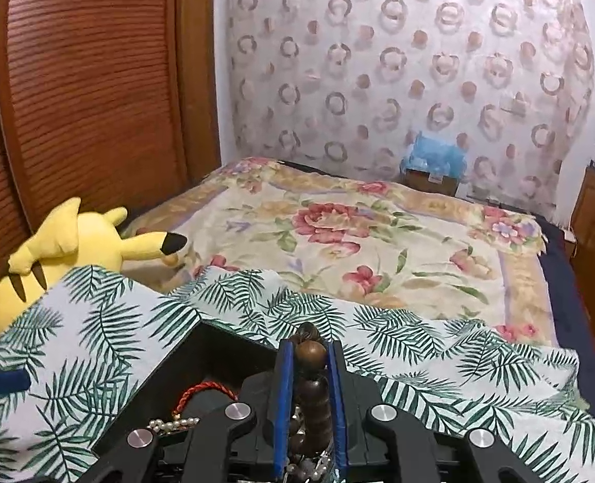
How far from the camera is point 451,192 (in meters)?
1.580

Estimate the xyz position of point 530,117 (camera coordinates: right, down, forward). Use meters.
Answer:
(1.301, -0.749, 1.347)

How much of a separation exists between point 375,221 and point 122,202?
35.56 inches

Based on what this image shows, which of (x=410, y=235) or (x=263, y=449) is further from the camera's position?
(x=410, y=235)

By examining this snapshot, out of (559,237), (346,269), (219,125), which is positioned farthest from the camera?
(219,125)

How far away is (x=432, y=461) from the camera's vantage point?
0.179 feet

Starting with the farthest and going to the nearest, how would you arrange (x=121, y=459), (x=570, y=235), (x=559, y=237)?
(x=570, y=235) > (x=559, y=237) > (x=121, y=459)

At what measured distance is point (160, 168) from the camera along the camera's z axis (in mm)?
1172

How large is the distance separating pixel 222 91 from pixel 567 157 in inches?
91.57

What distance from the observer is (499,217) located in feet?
3.523

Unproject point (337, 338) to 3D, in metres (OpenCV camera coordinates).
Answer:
(0.079, 0.190, 0.603)

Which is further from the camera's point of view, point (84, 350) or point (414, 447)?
point (84, 350)

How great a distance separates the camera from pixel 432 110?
1641 mm

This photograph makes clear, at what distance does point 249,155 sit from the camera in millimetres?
2280

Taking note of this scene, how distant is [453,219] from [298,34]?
148.7 centimetres

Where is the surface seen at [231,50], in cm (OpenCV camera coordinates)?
(-47.0, -134.7, 189.8)

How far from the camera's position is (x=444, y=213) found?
109.1cm

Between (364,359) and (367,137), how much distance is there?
1.619 metres

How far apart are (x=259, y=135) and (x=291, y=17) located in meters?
0.873

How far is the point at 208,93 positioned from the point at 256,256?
5.402 ft

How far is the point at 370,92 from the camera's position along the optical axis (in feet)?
5.669

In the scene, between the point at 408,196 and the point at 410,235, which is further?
the point at 408,196

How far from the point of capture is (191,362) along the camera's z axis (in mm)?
217
